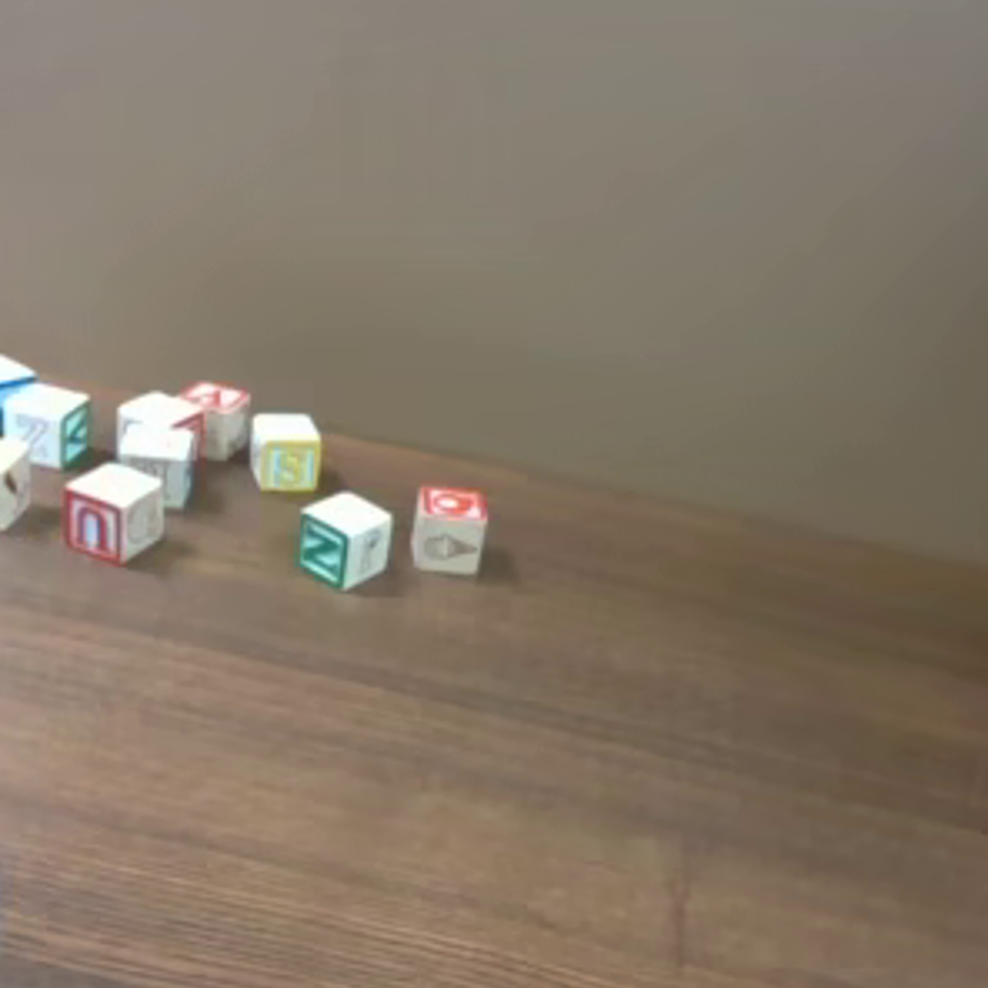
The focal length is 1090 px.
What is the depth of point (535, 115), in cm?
54.9
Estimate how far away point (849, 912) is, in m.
0.356
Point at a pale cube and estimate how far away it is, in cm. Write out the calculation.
Location: (115, 499)
Opposite edges: (113, 465), (113, 562)
Size in pixels = 562 − 465 = 97 px
Actual size ≈ 4.1 cm
Distance = focal length × actual size / size in pixels = 1090 × 4.1 / 97 = 46.1 cm
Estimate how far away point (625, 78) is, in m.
0.538
